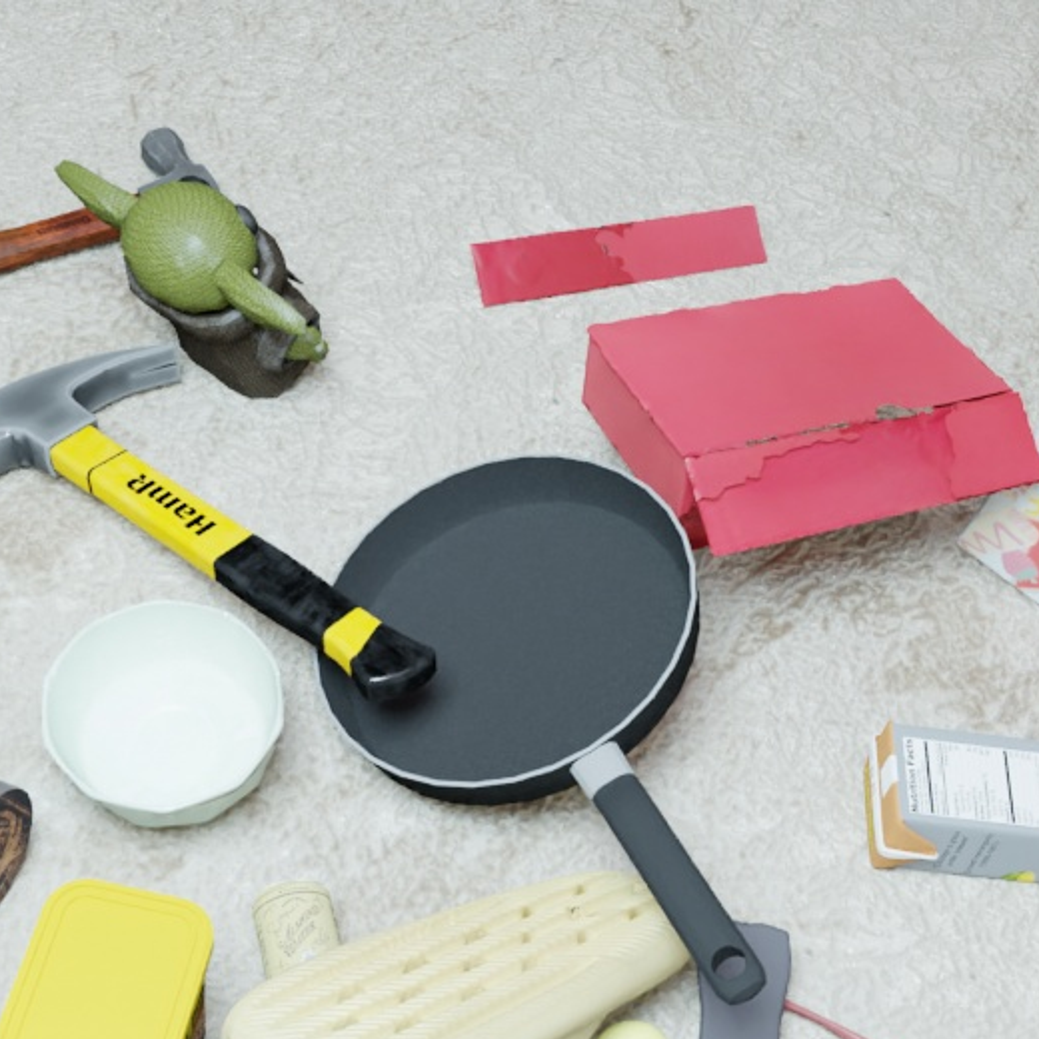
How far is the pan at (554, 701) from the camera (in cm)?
90.6
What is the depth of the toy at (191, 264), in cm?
104.5
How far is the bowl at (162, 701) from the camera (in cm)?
90.8
